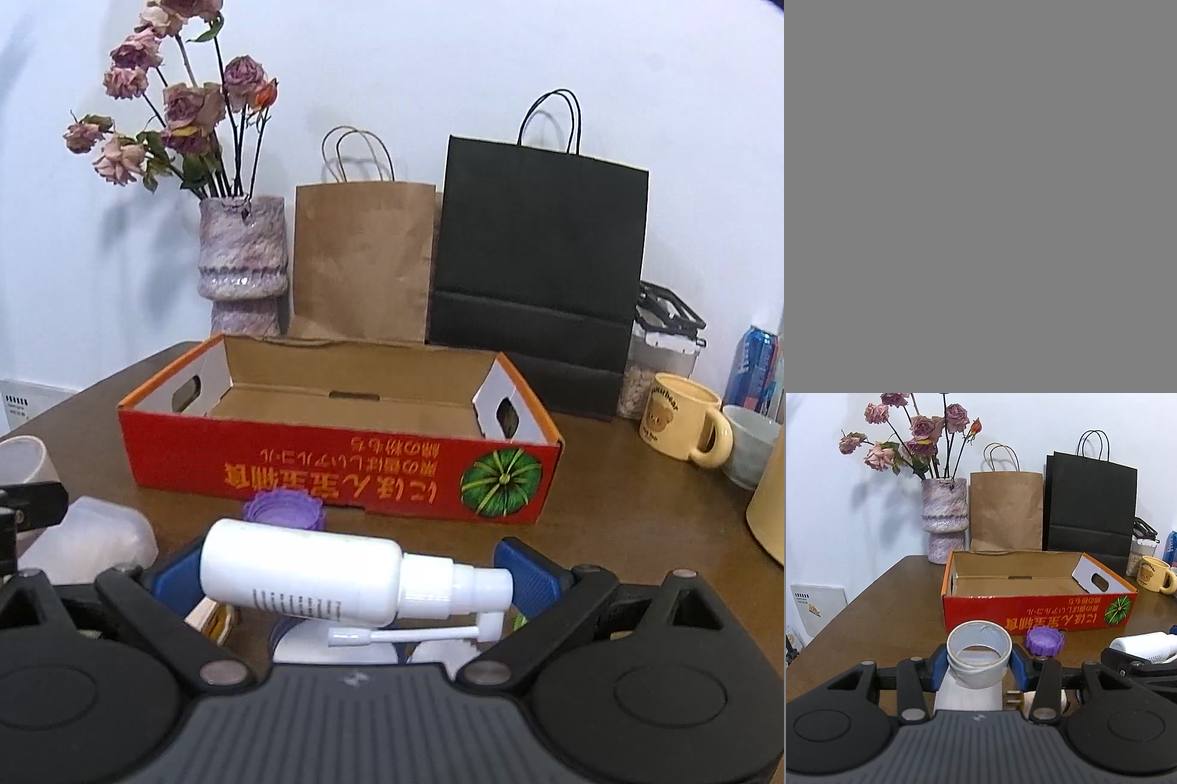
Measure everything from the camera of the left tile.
Who is nearer to the camera, the white spray bottle at pixel (x=309, y=576) or the purple ridged lid at pixel (x=285, y=507)?
the white spray bottle
Estimate the distance between the camera and the open red cardboard box at pixel (x=296, y=452). Use m.
roughly 0.301 m
What distance is there between the purple ridged lid at pixel (x=285, y=507) and the open red cardboard box at pixel (x=296, y=452) in m?
roughly 0.038 m
What's the camera's distance to the yellow mug at pixel (x=682, y=417) in m?
roughly 0.440 m
The surface at (x=76, y=425) or the surface at (x=127, y=470): which one is farther away from the camera?
the surface at (x=76, y=425)
What's the z-distance of the surface at (x=427, y=503) from the camera in m?
roughly 0.316 m
What's the camera's distance to the surface at (x=520, y=559) in m?
roughly 0.116 m
